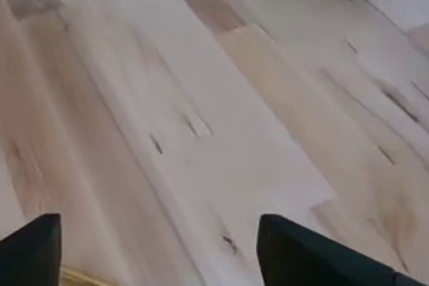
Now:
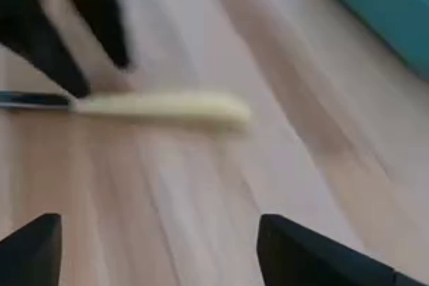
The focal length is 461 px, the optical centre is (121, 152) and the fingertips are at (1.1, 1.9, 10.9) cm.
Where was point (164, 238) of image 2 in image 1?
[106, 107]
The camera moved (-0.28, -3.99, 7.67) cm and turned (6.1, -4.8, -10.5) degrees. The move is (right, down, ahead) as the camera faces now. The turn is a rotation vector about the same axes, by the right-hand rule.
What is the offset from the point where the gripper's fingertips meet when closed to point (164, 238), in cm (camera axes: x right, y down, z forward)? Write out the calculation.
Match in image 1: (106, 107)
Lens distortion: small
Without the rotation = (106, 107) rotated by (-6.1, 4.8, 10.5) degrees = (148, 158)
Shift in y = 158 − 238 = -80 px
Pixels from centre = 158 − 152 = 6 px
Depth = (focal length × move down − pixels from centre × move ahead) / shift = (461 × (-3.99) − 6 × 7.67) / (-80) = (-1839.39 − 46.02) / (-80) = -1885.41 / (-80) = 23.6 cm
Right of the camera = (x − centre x) × depth / focal length = (164 − 121) × 23.6 / 461 = 2.2 cm
Down from the camera = (y − centre y) × depth / focal length = (238 − 152) × 23.6 / 461 = 4.4 cm
From the fingertips = (right, down, depth) − fingertips = (2.2, 4.4, 23.6) − (1.1, 1.9, 10.9) = (1.1, 2.5, 12.7) cm
Between the fingers? no
